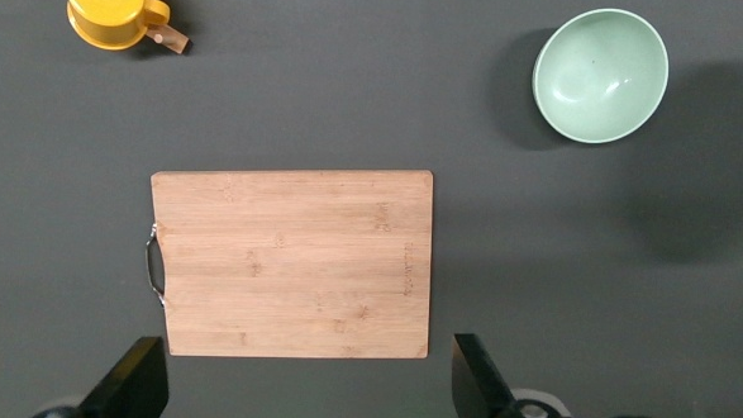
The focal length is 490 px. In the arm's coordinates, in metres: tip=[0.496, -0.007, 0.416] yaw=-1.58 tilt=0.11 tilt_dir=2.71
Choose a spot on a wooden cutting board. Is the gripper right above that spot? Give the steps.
Wooden cutting board: at (289, 264)
Going straight down, the gripper lands at: (349, 165)
Error right in the picture: about -0.076 m
Error up in the picture: about -0.121 m
Picture right, in the arm's axes = (cos(yaw), sin(yaw)) = (cos(-1.58), sin(-1.58)) = (-0.009, -1.000)
Picture up, in the arm's axes = (-sin(yaw), cos(yaw)) = (1.000, -0.009)
Move = error right * picture right + error up * picture up = -0.076 * (-0.009, -1.000) + (-0.121) * (1.000, -0.009) = (-0.120, 0.077) m
Target = tip + move = (0.496, -0.007) + (-0.120, 0.077) = (0.376, 0.070) m
Distance to move = sqrt((-0.120)^2 + 0.077^2) = 0.143 m
Lined up (within 0.02 m)? 0.143 >= 0.02, so no
